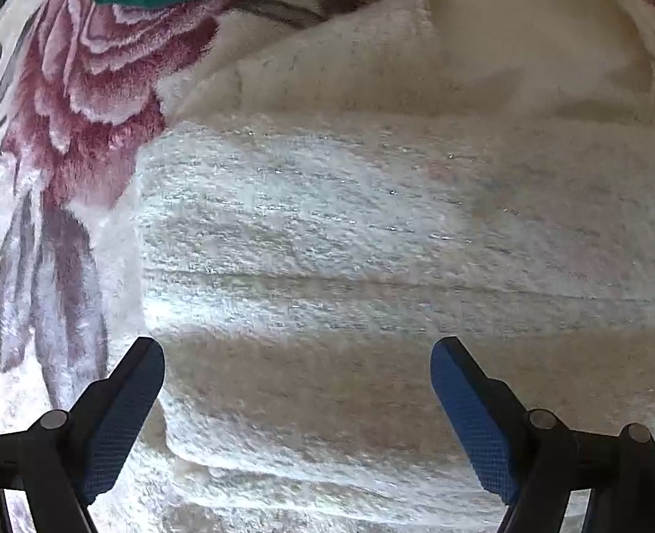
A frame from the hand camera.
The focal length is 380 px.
Operator: Please report the distance between the lens and the spot at pixel (43, 170).
A. 7.0 cm
B. 13.3 cm
C. 47.4 cm
D. 25.1 cm
Robot: D.
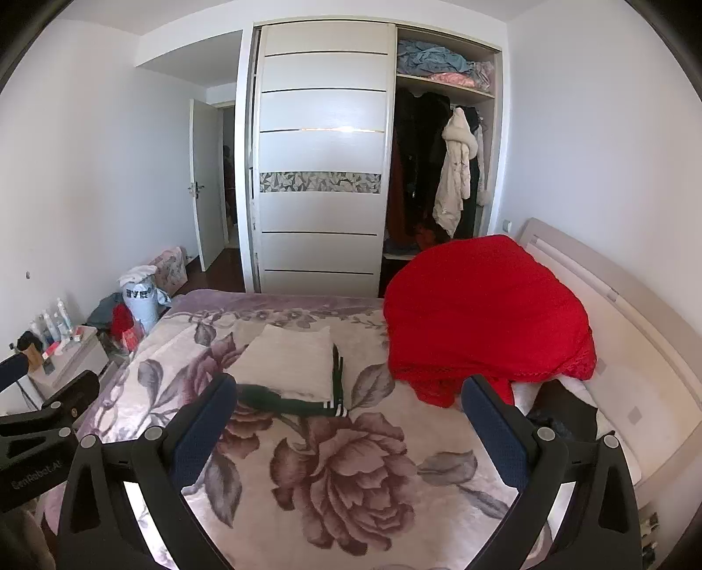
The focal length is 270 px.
Operator: Please report the distance between the lens and the spot at pixel (135, 431).
A. 183.0 cm
B. 61.6 cm
C. 88.6 cm
D. 127.3 cm
Robot: B.
